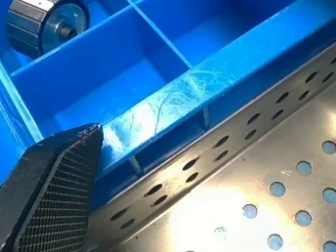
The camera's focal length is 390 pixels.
> Distance between the shiny metal rollers at x=42, y=19 and the bright blue plastic compartment tray at x=203, y=87 please
A) 3.5 inches
B) 1.0 inches
C) 6.5 inches
D) 1.9 inches
A
> Camera distance of the bright blue plastic compartment tray at x=203, y=87?
A) 6.6 inches
B) 4.5 inches
B
> Not the pixel distance, the real one: how far is the perforated silver steel tray at x=291, y=209 from the spot at x=204, y=153?
A) 1.9 inches
B) 1.0 inches
A
> For the log: distance between the spot at x=296, y=183 and the spot at x=334, y=176?
A) 2.7 inches
B) 1.3 inches
C) 0.7 inches
C
> Which is nearer to us in this shot, the shiny metal rollers at x=42, y=19 or the spot at x=76, y=221?
A) the spot at x=76, y=221
B) the shiny metal rollers at x=42, y=19
A
